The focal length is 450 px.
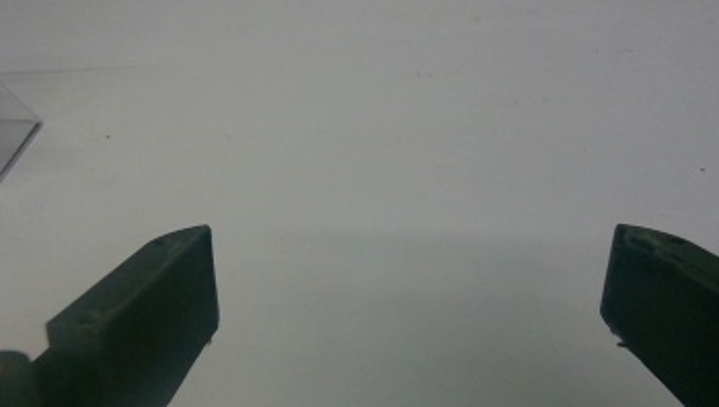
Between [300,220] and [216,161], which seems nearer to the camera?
[300,220]

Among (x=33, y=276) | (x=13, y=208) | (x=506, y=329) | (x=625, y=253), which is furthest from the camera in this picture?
(x=13, y=208)

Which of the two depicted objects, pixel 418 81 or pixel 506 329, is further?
pixel 418 81

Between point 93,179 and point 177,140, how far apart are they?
0.047 metres

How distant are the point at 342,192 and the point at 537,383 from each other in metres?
0.106

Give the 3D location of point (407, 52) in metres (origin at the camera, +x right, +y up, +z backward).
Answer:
(0.026, 0.081, -0.242)

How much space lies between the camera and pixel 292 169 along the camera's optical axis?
0.687 feet

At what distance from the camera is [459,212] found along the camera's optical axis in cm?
17.9

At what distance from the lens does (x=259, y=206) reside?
0.657 feet

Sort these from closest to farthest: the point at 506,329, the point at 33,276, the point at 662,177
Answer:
the point at 506,329 → the point at 662,177 → the point at 33,276

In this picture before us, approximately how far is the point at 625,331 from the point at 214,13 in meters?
0.306

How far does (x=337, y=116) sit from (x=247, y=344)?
117 mm

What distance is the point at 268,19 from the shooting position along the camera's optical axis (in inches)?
11.27

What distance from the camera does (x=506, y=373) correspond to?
0.141 meters

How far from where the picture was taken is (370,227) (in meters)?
0.183

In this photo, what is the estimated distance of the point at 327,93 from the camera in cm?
23.6

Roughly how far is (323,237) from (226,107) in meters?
0.105

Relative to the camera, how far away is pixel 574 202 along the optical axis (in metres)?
0.172

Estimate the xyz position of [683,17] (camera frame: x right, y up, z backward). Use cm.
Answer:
(15.9, 9.1, -21.8)

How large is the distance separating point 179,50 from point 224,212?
0.143 m

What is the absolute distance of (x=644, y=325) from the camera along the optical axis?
82mm

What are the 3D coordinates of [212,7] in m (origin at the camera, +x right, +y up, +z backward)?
(-0.100, 0.134, -0.310)

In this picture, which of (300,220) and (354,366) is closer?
(354,366)
